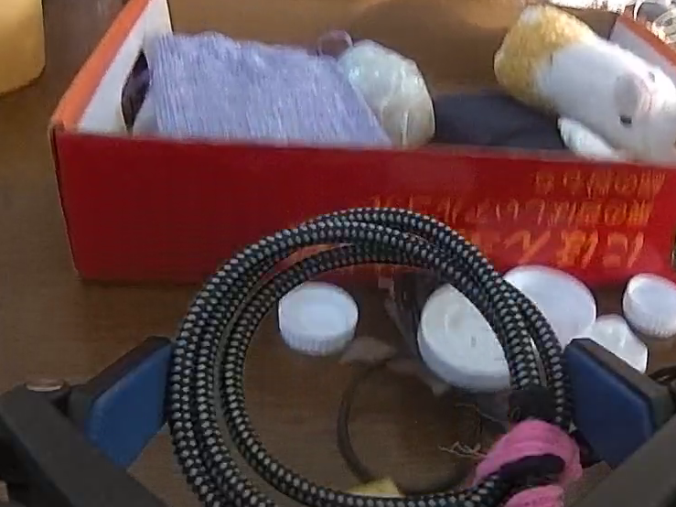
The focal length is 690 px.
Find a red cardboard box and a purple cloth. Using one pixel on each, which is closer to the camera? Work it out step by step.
Red cardboard box: pixel (150, 208), depth ≈ 24.3 cm
Purple cloth: pixel (211, 88), depth ≈ 31.1 cm
Depths: 24.3 < 31.1
Answer: red cardboard box
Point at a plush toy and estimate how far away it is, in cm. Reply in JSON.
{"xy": [552, 63], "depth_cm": 36.6}
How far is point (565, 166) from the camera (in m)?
0.251
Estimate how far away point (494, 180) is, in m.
0.252
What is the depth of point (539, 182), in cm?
25.4
